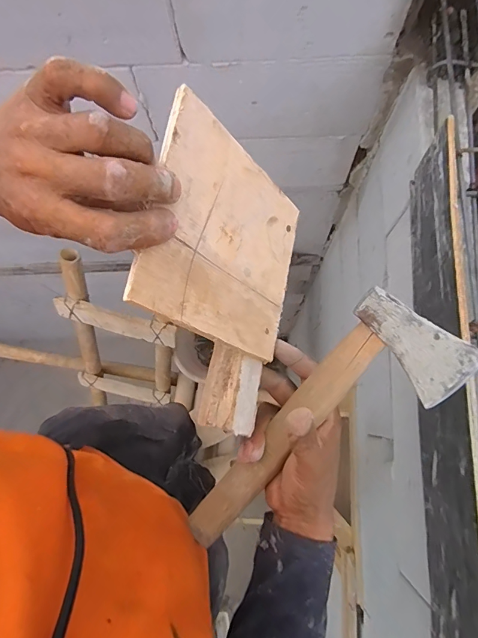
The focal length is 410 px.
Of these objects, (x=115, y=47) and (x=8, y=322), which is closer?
(x=115, y=47)

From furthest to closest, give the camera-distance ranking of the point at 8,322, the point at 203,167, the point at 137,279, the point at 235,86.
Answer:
the point at 8,322 > the point at 235,86 > the point at 203,167 > the point at 137,279

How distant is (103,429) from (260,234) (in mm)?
364

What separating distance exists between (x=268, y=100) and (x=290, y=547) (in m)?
0.744

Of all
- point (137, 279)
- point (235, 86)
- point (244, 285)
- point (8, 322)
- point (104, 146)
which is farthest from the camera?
point (8, 322)

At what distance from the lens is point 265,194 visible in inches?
13.58

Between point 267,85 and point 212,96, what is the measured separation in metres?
0.101

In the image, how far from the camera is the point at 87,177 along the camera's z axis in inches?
8.20

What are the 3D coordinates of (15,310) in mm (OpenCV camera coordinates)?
(-1249, -45, 2311)

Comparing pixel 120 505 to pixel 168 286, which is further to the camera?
pixel 120 505

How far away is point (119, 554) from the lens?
0.281m

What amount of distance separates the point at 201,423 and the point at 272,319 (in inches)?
4.19

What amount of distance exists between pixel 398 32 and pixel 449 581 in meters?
0.771

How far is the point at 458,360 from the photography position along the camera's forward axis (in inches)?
12.24

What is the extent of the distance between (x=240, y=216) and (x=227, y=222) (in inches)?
0.65

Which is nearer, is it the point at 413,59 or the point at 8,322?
the point at 413,59

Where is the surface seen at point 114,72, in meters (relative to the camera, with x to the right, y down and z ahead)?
(-0.207, -0.409, 0.687)

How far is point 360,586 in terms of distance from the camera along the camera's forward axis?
917 millimetres

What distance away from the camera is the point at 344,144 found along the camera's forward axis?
901 millimetres

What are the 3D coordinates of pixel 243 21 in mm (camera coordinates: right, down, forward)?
(7, -445, 619)

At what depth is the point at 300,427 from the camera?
0.298 meters

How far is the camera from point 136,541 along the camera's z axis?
314 mm

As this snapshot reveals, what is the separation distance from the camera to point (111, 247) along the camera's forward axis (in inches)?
8.87
